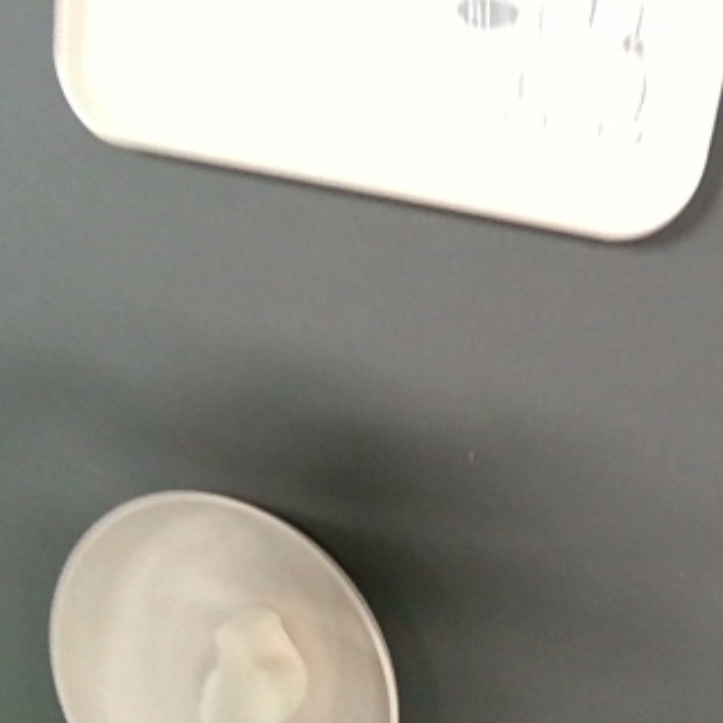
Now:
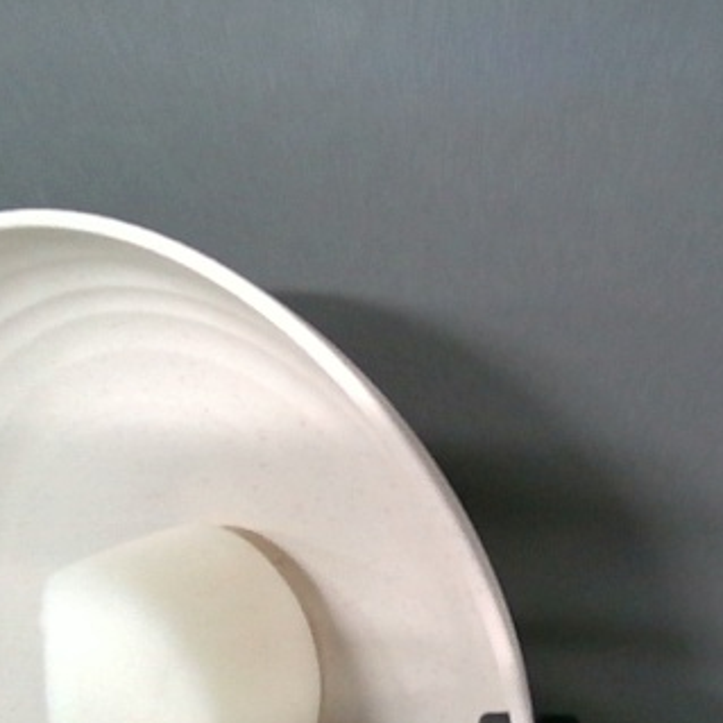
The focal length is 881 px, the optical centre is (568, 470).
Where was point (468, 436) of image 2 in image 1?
[336, 528]
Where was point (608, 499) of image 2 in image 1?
[394, 567]
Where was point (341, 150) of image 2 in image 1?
[294, 391]
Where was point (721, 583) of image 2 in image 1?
[439, 613]
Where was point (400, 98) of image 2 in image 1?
[323, 375]
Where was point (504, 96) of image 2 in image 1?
[367, 385]
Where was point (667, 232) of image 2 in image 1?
[429, 457]
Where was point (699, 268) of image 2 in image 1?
[441, 475]
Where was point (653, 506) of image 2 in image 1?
[413, 574]
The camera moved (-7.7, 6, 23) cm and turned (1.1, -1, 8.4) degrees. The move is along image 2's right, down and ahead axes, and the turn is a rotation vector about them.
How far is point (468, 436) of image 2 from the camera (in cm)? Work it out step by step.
Match in image 1: (336, 528)
Lens distortion: small
Corrected for the turn = (336, 528) rotated by (-1.1, 1, -8.4) degrees = (364, 577)
Shift in y = 577 - 436 = 141 px
Pixels from centre = 577 - 470 = 107 px
Depth = (focal length * move down - pixels from centre * move ahead) / shift = (881 * 6 - 107 * 23) / 141 = (5286 - 2461) / 141 = 2825 / 141 = 20.0 cm
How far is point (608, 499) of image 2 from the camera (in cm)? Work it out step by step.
Match in image 1: (394, 567)
Lens distortion: small
Corrected for the turn = (394, 567) rotated by (-1.1, 1, -8.4) degrees = (427, 607)
Shift in x = 427 - 608 = -181 px
Pixels from centre = 427 - 568 = -141 px
Depth = (focal length * move right - pixels from centre * move ahead) / shift = (881 * (-7.7) - (-141) * 23) / (-181) = (-6783.7 - (-3243)) / (-181) = -3540.7 / (-181) = 19.6 cm
